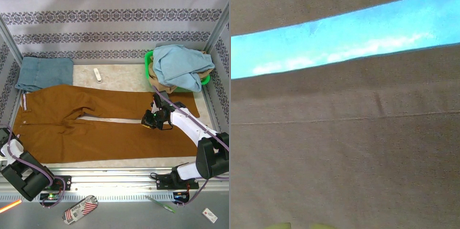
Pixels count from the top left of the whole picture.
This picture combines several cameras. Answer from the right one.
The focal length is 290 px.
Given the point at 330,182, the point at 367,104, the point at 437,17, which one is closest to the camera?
the point at 437,17

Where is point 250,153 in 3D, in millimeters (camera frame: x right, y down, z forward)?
(-66, 27, 191)

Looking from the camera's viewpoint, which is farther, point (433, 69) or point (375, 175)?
point (375, 175)

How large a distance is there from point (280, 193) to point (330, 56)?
4.00 inches

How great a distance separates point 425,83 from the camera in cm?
14.3

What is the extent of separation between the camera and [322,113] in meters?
0.165

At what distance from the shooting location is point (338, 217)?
7.19 inches

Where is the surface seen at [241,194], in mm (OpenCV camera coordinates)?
(-79, 61, 206)

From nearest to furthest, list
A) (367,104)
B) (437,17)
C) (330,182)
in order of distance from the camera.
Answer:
(437,17), (367,104), (330,182)

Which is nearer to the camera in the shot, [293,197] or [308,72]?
[308,72]

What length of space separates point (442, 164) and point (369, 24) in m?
0.079

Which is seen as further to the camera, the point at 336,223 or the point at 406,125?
the point at 336,223

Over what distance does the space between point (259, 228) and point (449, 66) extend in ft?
0.571

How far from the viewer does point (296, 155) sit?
17.9 cm

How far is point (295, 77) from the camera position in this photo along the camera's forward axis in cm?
16.4

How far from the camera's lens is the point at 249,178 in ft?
0.651

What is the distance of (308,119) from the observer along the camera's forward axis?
0.169 metres

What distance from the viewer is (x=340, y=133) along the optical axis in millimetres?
165

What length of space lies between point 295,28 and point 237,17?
0.129 ft

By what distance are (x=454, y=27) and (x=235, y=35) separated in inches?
4.71

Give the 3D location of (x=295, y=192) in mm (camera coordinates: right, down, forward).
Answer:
(-34, 53, 188)

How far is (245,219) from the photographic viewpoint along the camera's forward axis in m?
0.213

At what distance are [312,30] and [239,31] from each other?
48 millimetres
